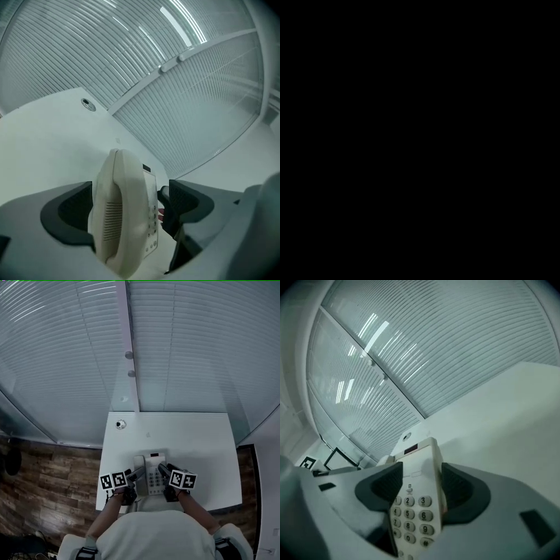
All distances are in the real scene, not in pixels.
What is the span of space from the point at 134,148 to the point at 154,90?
0.31 m

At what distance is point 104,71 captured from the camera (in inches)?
11.42

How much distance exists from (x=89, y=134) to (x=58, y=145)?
9.2 centimetres

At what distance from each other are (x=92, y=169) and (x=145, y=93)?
396 millimetres

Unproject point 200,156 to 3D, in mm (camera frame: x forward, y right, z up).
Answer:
(805, 654, -180)

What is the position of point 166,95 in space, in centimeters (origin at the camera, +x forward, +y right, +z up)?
(40.6, 14.4, 23.5)

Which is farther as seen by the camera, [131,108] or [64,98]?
[131,108]

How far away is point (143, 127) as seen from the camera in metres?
0.50

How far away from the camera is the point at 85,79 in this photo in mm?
289

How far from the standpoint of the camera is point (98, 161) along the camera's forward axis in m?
0.18

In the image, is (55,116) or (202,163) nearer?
(55,116)

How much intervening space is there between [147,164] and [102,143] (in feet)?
0.93

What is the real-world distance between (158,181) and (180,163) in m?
0.48

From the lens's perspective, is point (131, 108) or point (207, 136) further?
point (207, 136)

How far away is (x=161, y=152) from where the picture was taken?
0.66 m

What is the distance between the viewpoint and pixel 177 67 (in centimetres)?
32.3

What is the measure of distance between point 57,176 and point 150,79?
0.44 metres

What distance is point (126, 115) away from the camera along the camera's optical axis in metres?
0.44

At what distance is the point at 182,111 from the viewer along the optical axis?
476mm

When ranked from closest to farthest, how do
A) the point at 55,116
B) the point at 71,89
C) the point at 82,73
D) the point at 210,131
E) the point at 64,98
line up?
1. the point at 55,116
2. the point at 64,98
3. the point at 71,89
4. the point at 82,73
5. the point at 210,131

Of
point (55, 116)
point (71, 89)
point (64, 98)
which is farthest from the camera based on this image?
point (71, 89)

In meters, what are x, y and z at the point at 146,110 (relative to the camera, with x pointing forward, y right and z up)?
(0.443, 0.036, 0.159)

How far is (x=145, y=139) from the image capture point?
55.8 cm
